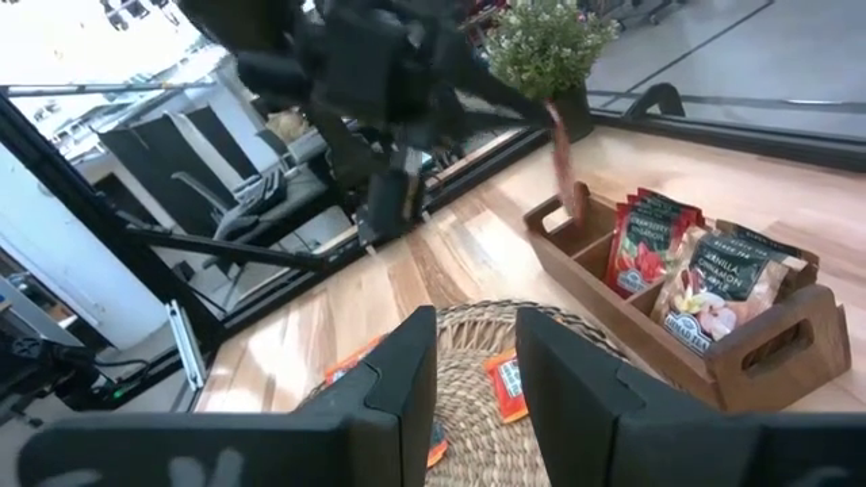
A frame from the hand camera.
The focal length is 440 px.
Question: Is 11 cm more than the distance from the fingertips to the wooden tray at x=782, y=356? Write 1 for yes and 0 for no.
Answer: 0

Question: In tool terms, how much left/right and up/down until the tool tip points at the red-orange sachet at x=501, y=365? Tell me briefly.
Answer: 4.2 cm right and 16.1 cm down should do it.

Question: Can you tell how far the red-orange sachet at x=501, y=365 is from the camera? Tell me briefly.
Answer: Depth: 35.7 cm.

